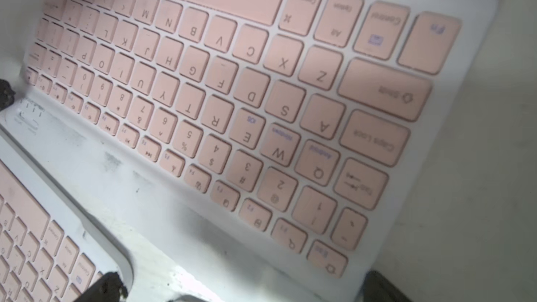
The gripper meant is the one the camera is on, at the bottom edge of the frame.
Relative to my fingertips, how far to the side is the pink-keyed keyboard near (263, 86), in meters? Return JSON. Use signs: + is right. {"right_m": 0.009}
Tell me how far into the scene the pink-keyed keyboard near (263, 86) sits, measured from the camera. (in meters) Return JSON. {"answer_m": 0.115}
